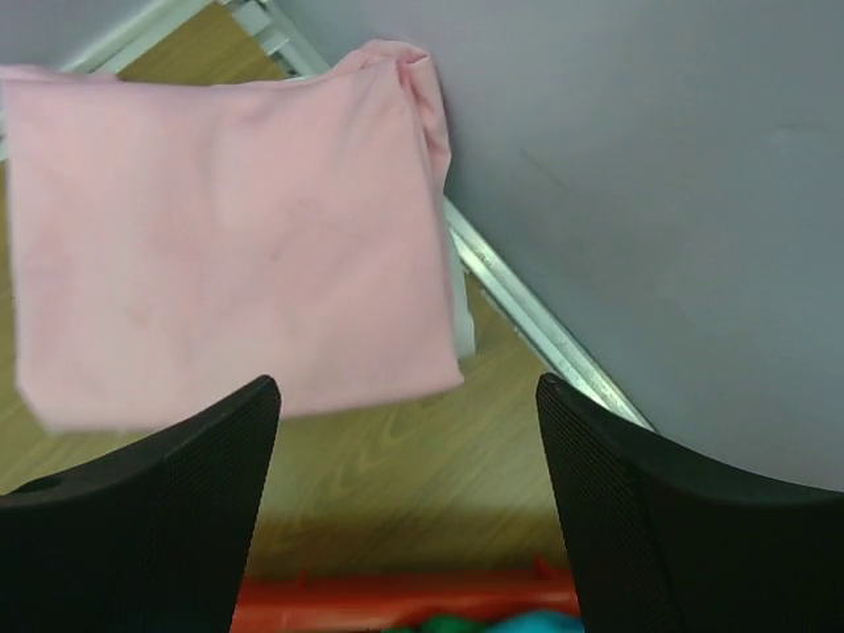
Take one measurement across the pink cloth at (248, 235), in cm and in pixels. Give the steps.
Physical size ≈ 24.4 cm
Edges: (12, 252), (442, 222)
Size in the image = √((442 − 12)² + (252 − 222)²) = 431 px
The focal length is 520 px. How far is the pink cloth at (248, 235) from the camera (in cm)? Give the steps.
Depth = focal length × physical size / size in the image = 520 × 24.4 / 431 = 29.4 cm
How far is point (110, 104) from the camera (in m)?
0.29
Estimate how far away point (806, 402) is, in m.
0.22
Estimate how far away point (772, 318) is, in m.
0.20
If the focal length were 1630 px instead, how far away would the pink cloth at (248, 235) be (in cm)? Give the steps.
Depth = focal length × physical size / size in the image = 1630 × 24.4 / 431 = 92.3 cm
